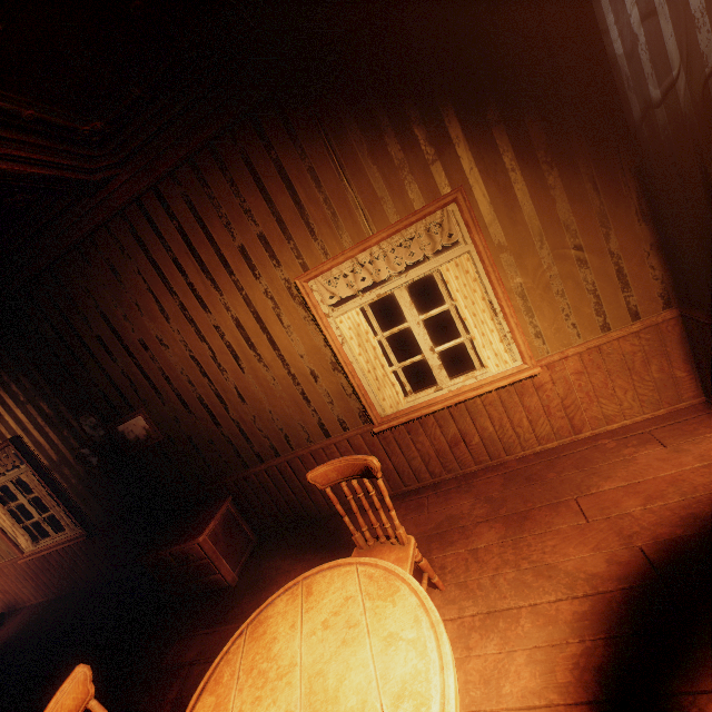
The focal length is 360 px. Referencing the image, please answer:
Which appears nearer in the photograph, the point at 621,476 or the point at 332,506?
the point at 621,476

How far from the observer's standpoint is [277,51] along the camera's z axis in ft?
8.57

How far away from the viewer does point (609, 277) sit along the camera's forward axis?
2.81 m

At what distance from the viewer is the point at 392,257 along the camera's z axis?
298cm

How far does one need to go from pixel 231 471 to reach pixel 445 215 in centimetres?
354

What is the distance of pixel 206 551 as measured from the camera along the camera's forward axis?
364cm

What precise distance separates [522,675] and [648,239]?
3.01 m

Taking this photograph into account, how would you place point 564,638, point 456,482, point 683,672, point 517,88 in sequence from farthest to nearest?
point 456,482, point 517,88, point 564,638, point 683,672

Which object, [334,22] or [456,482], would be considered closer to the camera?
[334,22]

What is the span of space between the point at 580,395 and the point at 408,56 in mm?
3013

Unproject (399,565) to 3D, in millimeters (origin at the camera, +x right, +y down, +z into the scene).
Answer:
(284, 1355, 2301)

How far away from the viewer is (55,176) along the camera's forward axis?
2.71m

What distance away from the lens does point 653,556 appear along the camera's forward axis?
2.12 meters

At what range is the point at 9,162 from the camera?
2348 millimetres

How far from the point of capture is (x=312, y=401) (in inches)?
144

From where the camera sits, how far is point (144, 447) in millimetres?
4281

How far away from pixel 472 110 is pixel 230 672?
3.82 m

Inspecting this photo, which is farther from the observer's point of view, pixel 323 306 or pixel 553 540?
pixel 323 306

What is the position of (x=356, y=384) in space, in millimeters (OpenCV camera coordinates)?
(5, 272, 3408)

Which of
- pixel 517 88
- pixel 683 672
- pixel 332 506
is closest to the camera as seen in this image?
pixel 683 672

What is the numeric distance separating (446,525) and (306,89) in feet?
12.3

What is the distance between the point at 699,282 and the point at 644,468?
1.39 meters

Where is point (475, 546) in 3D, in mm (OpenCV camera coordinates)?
(931, 1485, 2771)
